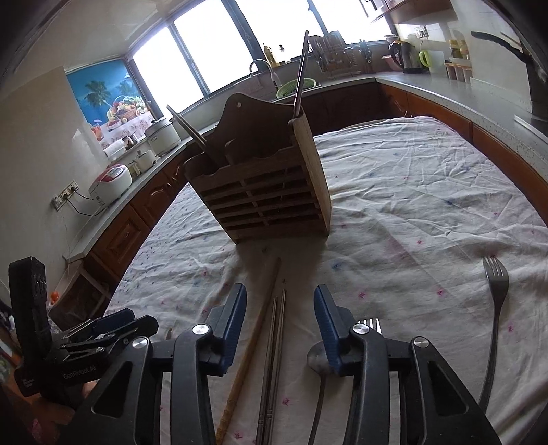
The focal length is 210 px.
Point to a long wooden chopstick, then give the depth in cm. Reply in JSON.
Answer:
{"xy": [255, 335], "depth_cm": 18.8}

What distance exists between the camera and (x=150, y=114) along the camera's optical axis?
182.1 cm

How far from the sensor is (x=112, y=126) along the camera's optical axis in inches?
53.05

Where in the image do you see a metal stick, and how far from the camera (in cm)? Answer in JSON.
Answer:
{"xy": [300, 74], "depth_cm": 17.4}

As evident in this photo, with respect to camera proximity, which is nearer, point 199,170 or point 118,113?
point 199,170

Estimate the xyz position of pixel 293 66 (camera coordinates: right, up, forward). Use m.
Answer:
(0.126, 1.393, 1.335)

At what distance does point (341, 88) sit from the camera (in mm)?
1000

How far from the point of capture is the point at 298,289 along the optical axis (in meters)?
0.212

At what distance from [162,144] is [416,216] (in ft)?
6.065

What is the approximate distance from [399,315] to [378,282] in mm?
40

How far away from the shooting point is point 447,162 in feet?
0.813

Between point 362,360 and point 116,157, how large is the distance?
202.0 cm

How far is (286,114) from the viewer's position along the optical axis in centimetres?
21.0

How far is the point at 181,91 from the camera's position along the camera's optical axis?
174.2 centimetres

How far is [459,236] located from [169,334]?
0.364 meters

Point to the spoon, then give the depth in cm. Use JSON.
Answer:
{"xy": [317, 356], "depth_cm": 15.1}

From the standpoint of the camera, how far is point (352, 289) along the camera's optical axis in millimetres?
187

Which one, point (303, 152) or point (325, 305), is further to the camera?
point (303, 152)

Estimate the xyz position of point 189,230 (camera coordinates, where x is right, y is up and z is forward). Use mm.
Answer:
(-177, 8, 397)

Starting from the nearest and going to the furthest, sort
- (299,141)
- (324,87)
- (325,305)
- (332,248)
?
(325,305) → (299,141) → (332,248) → (324,87)

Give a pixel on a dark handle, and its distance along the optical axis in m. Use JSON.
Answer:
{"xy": [192, 132], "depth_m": 0.251}

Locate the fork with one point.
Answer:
[369, 323]
